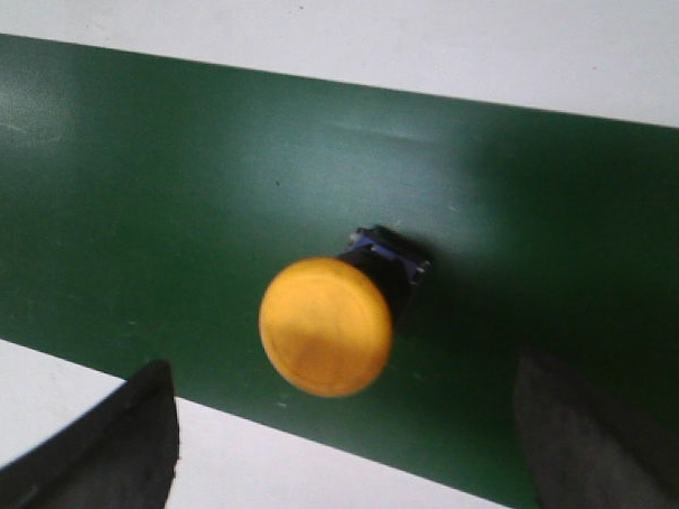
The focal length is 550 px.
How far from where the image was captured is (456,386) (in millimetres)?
215

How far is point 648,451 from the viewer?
0.076 meters

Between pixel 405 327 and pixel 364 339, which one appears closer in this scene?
pixel 364 339

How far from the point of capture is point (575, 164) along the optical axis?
0.192 meters

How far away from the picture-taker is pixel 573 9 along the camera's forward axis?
0.250m

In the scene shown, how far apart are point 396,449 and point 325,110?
0.140 metres

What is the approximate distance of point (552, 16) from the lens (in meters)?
0.253

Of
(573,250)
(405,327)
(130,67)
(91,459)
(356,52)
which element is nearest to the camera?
(91,459)

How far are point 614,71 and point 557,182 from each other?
0.293 feet

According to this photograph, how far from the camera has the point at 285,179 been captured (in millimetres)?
228

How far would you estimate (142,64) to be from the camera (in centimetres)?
24.4

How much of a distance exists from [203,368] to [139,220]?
74 millimetres

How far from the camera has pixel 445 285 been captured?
211 mm

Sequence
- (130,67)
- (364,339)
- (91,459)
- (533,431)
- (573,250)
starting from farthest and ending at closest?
(130,67), (573,250), (364,339), (533,431), (91,459)

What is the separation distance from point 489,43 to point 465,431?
17.7 cm

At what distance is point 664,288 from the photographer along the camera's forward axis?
189mm

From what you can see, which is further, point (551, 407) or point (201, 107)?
point (201, 107)

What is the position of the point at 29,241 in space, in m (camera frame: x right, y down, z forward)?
(-0.154, -0.006, 0.277)

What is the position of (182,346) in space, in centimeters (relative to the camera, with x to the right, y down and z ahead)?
(-7.2, 4.2, 25.4)

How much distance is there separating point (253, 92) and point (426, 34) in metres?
0.098

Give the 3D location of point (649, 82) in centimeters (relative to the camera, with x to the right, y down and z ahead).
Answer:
(13.6, -7.6, 24.3)

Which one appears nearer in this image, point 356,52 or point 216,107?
point 216,107

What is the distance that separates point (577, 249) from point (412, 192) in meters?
0.062
